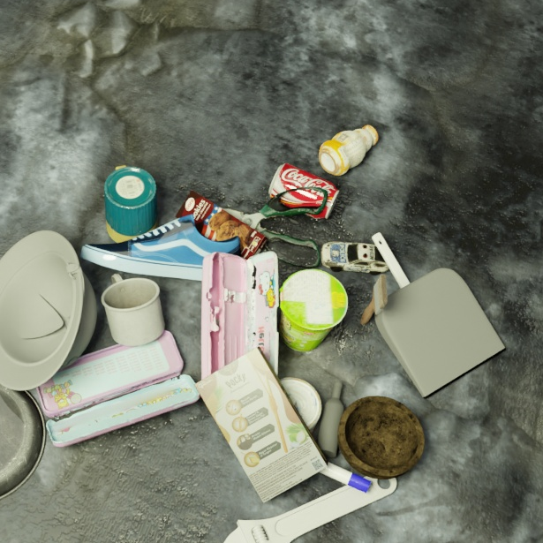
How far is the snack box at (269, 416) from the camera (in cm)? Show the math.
Opposite edges: (226, 365), (296, 485)
Real size ≈ 19.0 cm
Size in pixels = √((296 − 226)² + (485 − 365)²) = 139 px
Focal length ≈ 810 px
Distance = focal length × real size ÷ size in pixels = 810 × 19.0 ÷ 139 = 110.7 cm
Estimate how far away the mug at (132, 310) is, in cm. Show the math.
Opposite edges: (133, 277), (132, 346)
Real size ≈ 10.1 cm
Size in pixels = √((133 − 132)² + (346 − 277)²) = 69 px
Distance = focal length × real size ÷ size in pixels = 810 × 10.1 ÷ 69 = 118.6 cm
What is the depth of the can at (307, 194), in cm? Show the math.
Opposite edges: (272, 177), (334, 204)
Real size ≈ 11.1 cm
Size in pixels = √((334 − 272)² + (204 − 177)²) = 68 px
Distance = focal length × real size ÷ size in pixels = 810 × 11.1 ÷ 68 = 132.2 cm
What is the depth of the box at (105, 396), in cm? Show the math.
Opposite edges: (42, 411), (183, 362)
Real size ≈ 21.3 cm
Size in pixels = √((183 − 42)² + (411 − 362)²) = 149 px
Distance = focal length × real size ÷ size in pixels = 810 × 21.3 ÷ 149 = 115.8 cm
